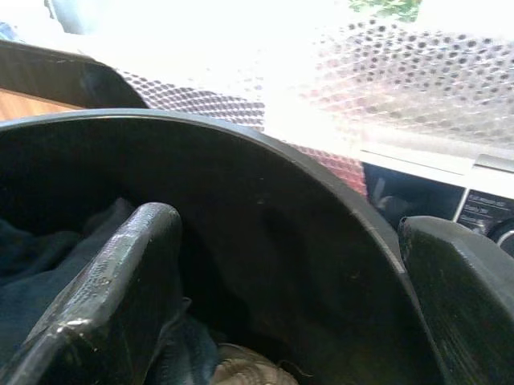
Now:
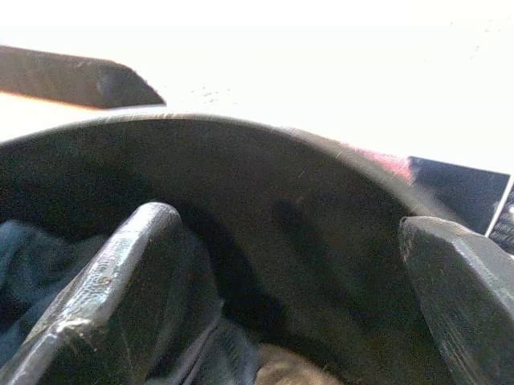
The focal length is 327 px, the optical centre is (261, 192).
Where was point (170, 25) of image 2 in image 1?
[154, 30]
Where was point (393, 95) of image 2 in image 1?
[358, 106]
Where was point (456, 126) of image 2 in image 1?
[415, 138]
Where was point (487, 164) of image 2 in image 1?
[443, 176]
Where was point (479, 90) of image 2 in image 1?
[433, 106]
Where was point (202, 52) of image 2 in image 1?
[183, 57]
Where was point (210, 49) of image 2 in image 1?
[190, 55]
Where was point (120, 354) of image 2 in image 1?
on the gripper
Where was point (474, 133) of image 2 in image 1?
[431, 146]
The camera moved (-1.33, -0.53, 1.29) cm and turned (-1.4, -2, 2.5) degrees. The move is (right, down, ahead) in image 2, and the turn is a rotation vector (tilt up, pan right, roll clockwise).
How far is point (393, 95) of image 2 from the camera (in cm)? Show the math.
Match in image 1: (358, 106)
Lens distortion: small
Without the rotation = (358, 106) rotated by (1.4, 2, -2.5) degrees = (367, 92)
Disparity in x = 367 - 393 = -26 px
Pixels from centre = 367 - 261 = 106 px
Depth = (focal length × move right - pixels from centre × move ahead) / disparity = (327 × (-1.33) - 106 × 1.29) / (-26) = (-434.91 - 136.74) / (-26) = -571.65 / (-26) = 22.0 cm
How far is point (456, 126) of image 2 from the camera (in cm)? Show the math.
Match in image 1: (415, 138)
Lens distortion: small
Without the rotation = (415, 138) rotated by (1.4, 2, -2.5) degrees = (427, 122)
Disparity in x = 427 - 456 = -29 px
Pixels from centre = 427 - 261 = 166 px
Depth = (focal length × move right - pixels from centre × move ahead) / disparity = (327 × (-1.33) - 166 × 1.29) / (-29) = (-434.91 - 214.14) / (-29) = -649.05 / (-29) = 22.4 cm
